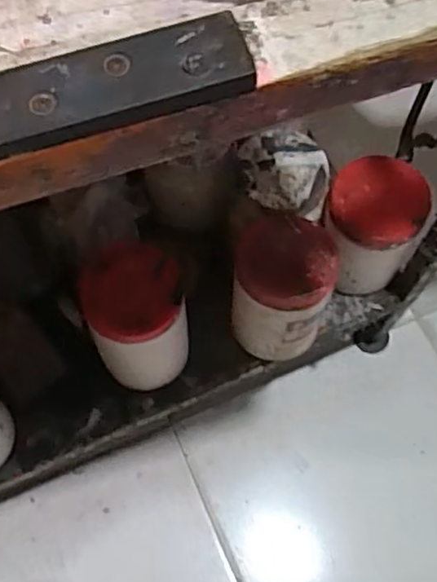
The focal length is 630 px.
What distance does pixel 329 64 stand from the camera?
18.6cm

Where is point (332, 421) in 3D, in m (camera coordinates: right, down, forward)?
(0.158, 0.183, 0.879)

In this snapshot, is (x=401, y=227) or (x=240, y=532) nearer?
(x=401, y=227)

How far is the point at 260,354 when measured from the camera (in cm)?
70.6

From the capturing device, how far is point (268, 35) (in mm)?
188

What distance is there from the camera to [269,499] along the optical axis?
848 millimetres

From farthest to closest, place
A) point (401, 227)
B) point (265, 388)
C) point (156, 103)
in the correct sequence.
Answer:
point (265, 388)
point (401, 227)
point (156, 103)

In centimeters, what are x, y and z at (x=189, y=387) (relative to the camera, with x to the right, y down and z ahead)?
(-3.4, 11.2, 72.0)

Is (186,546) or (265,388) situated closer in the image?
(186,546)

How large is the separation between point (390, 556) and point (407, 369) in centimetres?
26.0

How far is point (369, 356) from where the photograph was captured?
0.93 meters

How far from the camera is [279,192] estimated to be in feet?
2.18

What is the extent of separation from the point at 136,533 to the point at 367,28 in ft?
2.50

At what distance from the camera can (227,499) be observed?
84.5cm

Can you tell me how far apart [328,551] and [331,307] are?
0.33 metres

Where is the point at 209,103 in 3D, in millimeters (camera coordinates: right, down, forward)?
(-3, -52, 178)

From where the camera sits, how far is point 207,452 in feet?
2.83

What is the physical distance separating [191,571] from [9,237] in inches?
19.13

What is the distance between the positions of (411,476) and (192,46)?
796 mm

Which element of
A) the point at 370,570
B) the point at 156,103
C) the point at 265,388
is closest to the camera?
the point at 156,103

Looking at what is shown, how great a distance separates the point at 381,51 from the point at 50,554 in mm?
787

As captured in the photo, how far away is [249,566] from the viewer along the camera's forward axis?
0.81 meters

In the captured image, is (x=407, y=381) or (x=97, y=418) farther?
(x=407, y=381)
